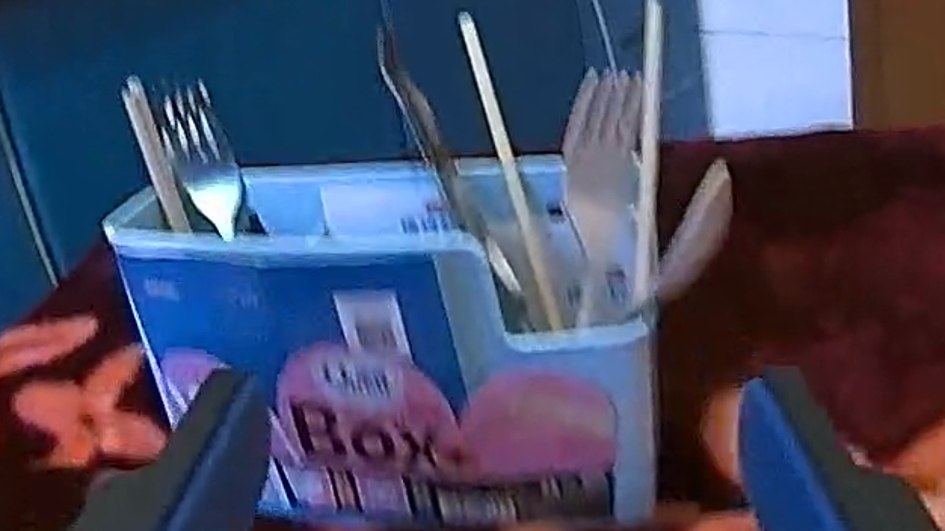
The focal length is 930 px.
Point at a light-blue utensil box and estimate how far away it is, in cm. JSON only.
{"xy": [408, 411], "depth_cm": 29.1}
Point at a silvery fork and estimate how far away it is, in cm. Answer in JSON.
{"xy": [198, 145], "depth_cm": 35.7}
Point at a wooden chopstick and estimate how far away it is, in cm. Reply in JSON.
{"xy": [535, 228], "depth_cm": 33.2}
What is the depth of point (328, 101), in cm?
102.0
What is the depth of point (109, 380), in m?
0.428
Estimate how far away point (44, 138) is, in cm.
75.9
